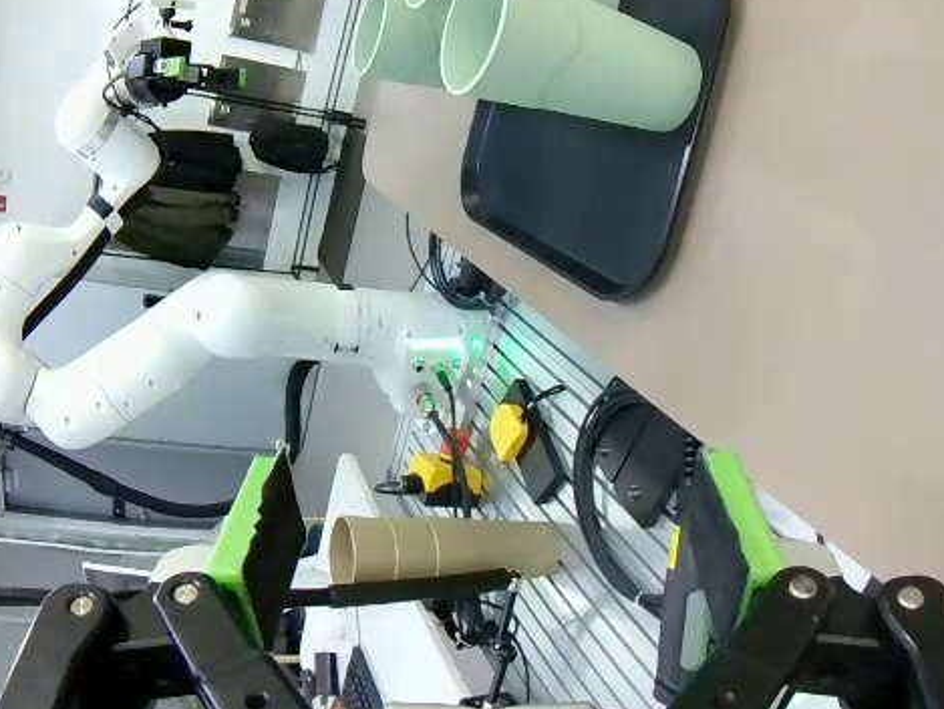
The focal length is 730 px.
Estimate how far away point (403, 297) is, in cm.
101.7
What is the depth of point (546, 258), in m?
0.597
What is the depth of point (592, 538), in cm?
72.4
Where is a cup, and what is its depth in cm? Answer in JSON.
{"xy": [528, 43], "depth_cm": 39.8}
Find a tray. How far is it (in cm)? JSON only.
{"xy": [586, 194], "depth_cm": 57.6}
